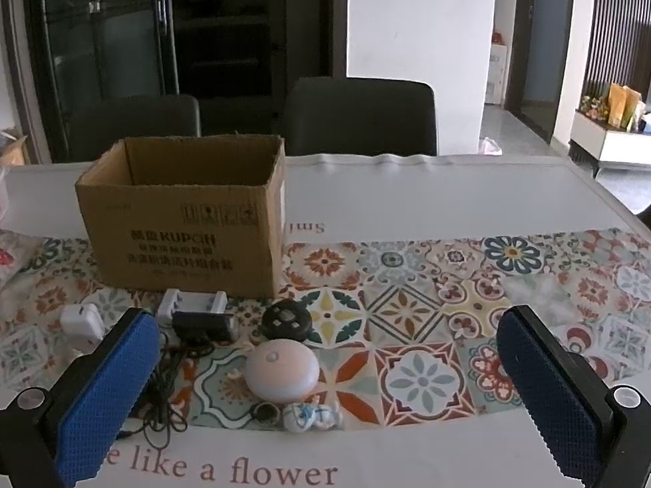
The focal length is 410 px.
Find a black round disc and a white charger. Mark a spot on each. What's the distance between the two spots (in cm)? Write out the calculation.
Black round disc: at (287, 321), depth ≈ 41.2 cm
White charger: at (192, 304), depth ≈ 45.3 cm
Offset in the image plane ≈ 11.7 cm
Depth offset = 45.3 - 41.2 = 4.1 cm
Total distance = √(offset in the image plane² + depth offset²) = √(11.7² + 4.1²) = 12.4 cm
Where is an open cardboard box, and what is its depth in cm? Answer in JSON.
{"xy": [188, 224], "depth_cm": 41.6}
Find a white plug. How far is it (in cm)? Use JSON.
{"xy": [81, 324], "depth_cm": 37.1}
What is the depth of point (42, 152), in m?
1.709
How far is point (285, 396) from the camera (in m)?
0.336
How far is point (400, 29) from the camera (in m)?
1.490
